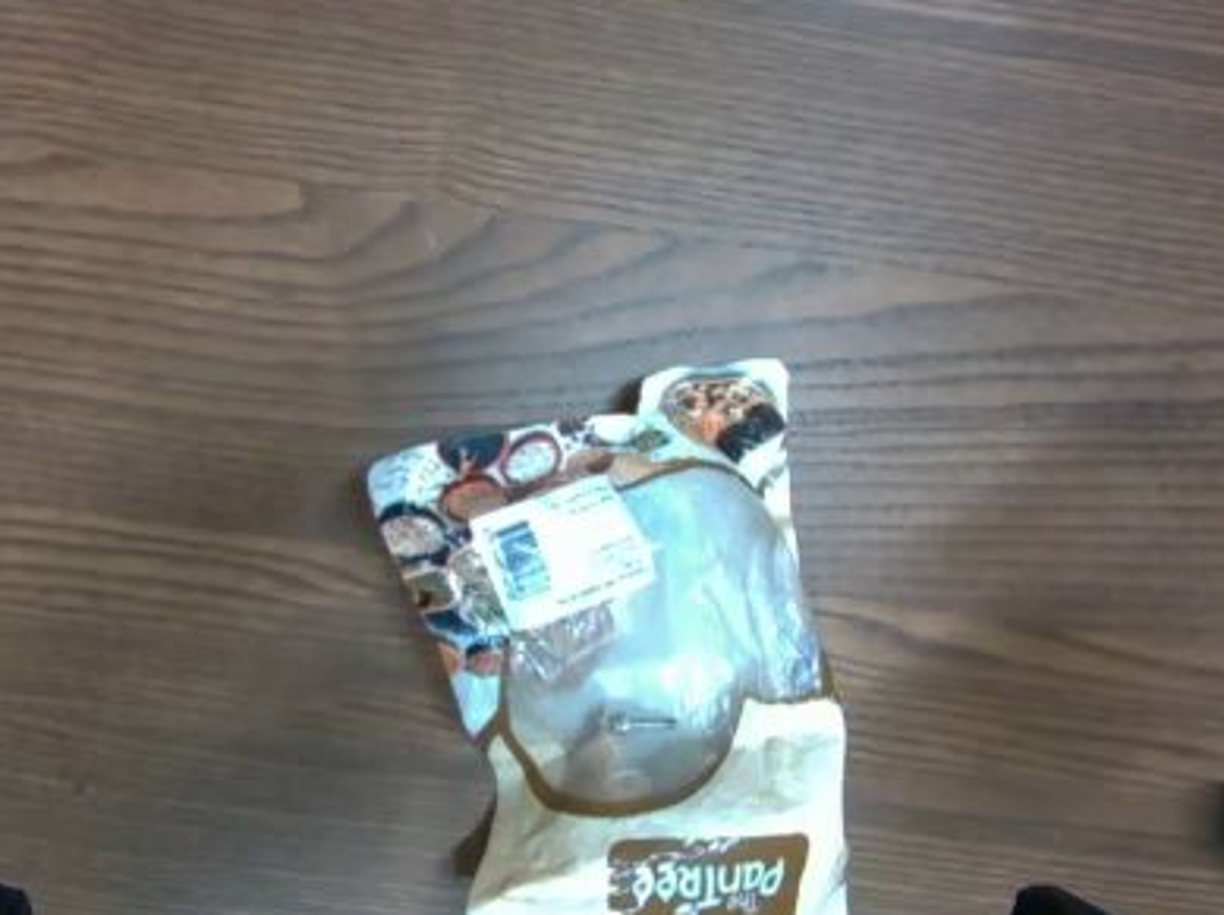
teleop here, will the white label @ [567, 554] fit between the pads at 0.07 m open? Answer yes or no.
Yes.

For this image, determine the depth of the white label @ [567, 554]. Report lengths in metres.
0.317

